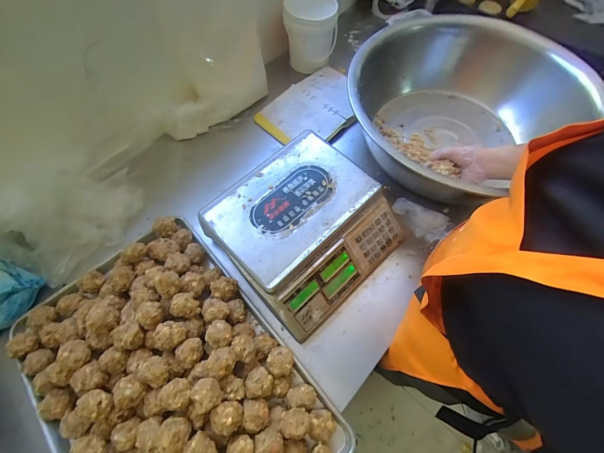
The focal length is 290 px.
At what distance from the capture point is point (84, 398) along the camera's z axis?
0.457 meters

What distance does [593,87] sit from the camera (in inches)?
21.82

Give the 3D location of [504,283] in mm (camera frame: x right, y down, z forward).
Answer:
(162, 46, 229)

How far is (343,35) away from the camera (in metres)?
0.960

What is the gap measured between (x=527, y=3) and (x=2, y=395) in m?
1.730

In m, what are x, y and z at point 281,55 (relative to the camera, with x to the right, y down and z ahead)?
(-0.069, -0.587, 0.980)

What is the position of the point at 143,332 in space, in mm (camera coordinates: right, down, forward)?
(-280, 187, 504)

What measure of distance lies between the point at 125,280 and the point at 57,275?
18.8 centimetres

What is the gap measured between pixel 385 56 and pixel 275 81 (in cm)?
51.6

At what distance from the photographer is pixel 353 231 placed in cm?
57.6

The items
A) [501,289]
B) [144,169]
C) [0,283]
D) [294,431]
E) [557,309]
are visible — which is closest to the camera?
[557,309]

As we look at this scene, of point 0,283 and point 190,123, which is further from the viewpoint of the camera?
point 190,123

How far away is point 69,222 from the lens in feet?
2.049

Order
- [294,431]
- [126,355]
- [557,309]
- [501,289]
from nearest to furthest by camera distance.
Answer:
[557,309] < [501,289] < [294,431] < [126,355]

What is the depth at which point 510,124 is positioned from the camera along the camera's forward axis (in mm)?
810

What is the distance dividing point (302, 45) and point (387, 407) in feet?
4.591

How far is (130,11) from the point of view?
649 mm

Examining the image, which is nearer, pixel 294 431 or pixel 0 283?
pixel 294 431

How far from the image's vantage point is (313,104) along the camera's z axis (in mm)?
812

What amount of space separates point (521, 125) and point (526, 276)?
70.7cm

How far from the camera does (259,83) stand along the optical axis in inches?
32.80

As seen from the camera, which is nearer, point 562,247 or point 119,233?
point 562,247

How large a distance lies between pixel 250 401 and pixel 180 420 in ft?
0.356
